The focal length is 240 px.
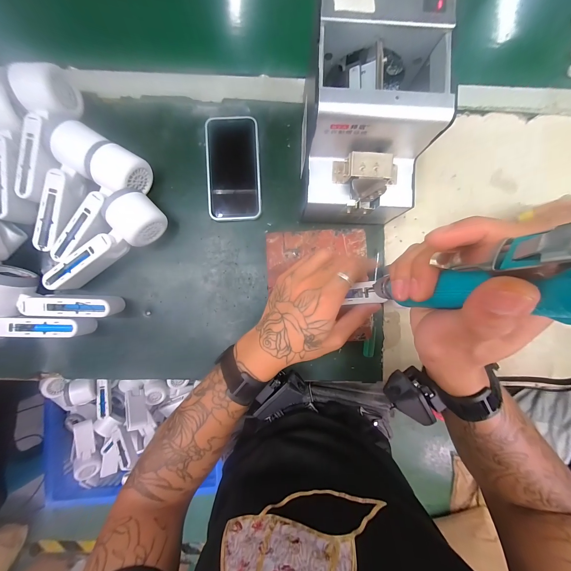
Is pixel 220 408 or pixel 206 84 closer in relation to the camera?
pixel 220 408

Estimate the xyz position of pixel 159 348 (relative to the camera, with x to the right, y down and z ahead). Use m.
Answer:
(-0.177, 0.089, 0.340)

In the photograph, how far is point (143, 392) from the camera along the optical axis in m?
0.62

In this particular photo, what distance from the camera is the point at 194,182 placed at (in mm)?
340

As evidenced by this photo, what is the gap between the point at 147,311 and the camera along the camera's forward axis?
0.34 metres

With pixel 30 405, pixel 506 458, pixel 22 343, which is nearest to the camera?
pixel 506 458

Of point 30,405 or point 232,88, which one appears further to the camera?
point 30,405

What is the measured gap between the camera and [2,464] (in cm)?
61.0

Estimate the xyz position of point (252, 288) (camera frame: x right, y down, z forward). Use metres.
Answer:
(-0.048, 0.004, 0.350)

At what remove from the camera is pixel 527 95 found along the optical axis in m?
0.36

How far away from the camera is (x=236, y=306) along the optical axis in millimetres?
347

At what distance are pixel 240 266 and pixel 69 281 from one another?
21.4cm

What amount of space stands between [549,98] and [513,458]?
1.622ft

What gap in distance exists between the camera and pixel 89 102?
336mm

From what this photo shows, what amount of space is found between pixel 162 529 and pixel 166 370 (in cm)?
16.4

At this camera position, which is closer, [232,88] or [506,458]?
[506,458]

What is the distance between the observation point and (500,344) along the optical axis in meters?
0.15

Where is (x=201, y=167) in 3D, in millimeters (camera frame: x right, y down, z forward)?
(-118, -166, 341)

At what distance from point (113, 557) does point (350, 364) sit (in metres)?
0.31

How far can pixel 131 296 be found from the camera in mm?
343

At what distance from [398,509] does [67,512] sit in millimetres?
1424

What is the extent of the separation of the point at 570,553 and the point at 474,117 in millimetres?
496

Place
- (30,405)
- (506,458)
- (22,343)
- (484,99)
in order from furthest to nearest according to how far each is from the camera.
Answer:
(30,405), (484,99), (22,343), (506,458)
